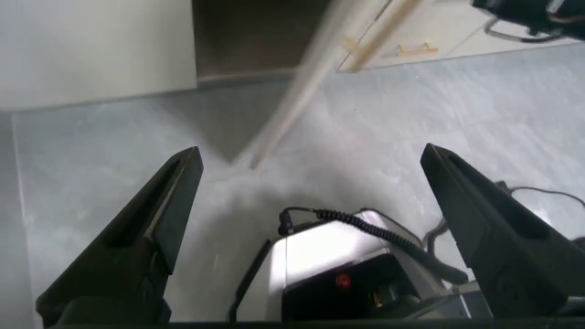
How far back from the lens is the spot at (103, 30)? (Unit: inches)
18.4
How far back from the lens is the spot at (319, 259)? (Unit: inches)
23.1
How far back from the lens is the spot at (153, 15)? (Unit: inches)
18.4
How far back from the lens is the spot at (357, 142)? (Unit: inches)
36.7
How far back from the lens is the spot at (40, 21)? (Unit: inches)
16.6
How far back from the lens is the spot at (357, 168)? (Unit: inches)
35.8
